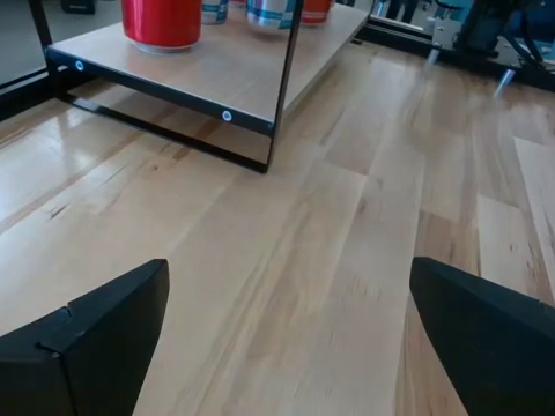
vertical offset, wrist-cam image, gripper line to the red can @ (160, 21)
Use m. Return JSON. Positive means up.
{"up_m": 0.10}
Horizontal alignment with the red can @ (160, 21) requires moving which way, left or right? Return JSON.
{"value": "left"}
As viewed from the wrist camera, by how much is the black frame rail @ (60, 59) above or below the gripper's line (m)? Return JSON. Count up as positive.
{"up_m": 0.07}
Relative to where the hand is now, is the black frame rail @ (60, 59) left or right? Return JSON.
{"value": "left"}
